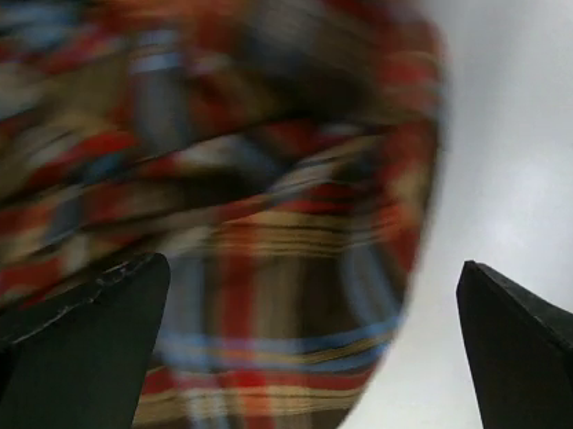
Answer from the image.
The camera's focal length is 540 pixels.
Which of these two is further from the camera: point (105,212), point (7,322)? Point (105,212).
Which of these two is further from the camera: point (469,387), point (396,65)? Point (469,387).
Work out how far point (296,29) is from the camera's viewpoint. 26 cm.
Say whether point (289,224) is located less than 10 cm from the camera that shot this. No.
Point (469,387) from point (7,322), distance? 31 cm.
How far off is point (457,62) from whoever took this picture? 29 cm.
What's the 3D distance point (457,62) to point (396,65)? 5 cm.
